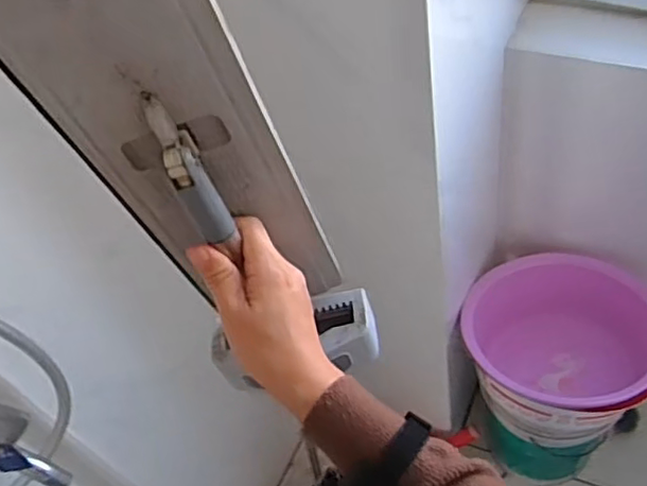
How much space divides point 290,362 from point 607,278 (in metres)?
0.964

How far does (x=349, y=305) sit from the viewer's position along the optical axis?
0.615m

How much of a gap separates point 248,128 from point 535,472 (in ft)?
4.302

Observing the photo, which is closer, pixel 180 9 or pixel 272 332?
pixel 180 9

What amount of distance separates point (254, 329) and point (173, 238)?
4.20 inches

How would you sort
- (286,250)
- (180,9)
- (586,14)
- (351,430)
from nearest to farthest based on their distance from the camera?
(180,9)
(351,430)
(286,250)
(586,14)

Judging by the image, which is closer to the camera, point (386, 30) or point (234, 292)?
point (234, 292)

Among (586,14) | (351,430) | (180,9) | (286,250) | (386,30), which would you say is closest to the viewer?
(180,9)

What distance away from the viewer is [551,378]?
4.102ft

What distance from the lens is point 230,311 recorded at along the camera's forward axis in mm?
469

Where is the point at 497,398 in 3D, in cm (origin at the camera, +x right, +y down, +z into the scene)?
(32.9, 29.4, 118.1)

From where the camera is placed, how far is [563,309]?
1252 mm

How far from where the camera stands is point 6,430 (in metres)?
0.641

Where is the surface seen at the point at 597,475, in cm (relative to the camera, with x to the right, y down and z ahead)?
(66.4, 56.6, 147.2)

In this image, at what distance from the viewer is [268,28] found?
807 mm

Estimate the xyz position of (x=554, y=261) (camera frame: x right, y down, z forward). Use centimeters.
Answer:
(46.2, 3.7, 125.6)

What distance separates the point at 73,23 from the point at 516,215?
116.1 centimetres

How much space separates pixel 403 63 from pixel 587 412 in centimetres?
71.4

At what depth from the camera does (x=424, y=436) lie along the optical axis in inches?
17.67

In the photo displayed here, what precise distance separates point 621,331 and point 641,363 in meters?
0.072

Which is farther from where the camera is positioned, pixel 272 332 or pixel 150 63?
pixel 272 332

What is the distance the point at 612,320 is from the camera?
1.223m

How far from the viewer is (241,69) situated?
411mm
